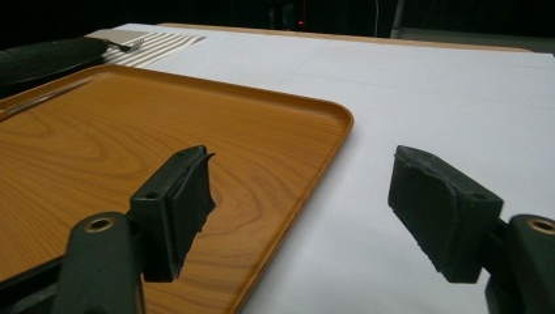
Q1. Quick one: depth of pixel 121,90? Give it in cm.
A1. 33.8

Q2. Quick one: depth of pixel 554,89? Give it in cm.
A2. 29.6

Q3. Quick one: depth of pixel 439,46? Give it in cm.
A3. 41.3

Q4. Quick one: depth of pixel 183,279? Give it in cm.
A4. 14.9

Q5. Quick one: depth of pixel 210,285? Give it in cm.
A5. 14.5

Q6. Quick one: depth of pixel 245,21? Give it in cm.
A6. 136.8

